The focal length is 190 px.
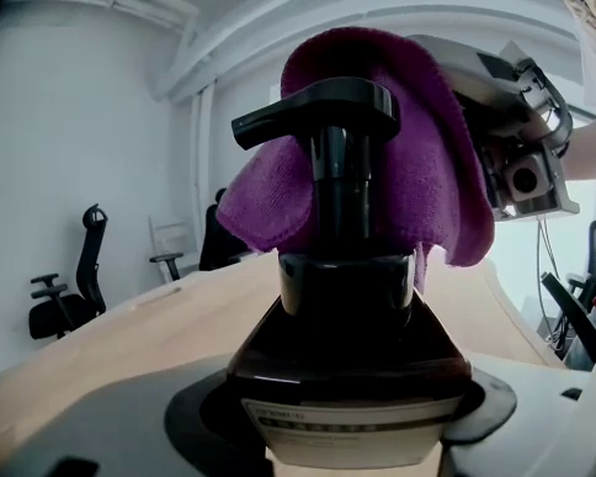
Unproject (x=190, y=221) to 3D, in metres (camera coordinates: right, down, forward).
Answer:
(-1.156, -0.197, 1.973)

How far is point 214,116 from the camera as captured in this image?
167.7cm

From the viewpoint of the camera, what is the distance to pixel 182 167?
6.078 feet

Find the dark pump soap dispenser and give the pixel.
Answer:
[347, 344]

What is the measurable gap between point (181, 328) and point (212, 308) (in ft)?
0.222

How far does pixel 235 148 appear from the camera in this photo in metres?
1.604

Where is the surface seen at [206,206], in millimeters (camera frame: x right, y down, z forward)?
(-844, -298, 1715)

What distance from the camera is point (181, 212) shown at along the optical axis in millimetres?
1898

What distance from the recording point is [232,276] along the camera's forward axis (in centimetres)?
47.6

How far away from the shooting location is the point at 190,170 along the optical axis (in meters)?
1.697

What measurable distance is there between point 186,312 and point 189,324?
0.160 ft

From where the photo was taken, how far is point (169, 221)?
180.6 cm

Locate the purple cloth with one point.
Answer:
[440,179]

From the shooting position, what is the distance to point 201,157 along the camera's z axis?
5.278 ft
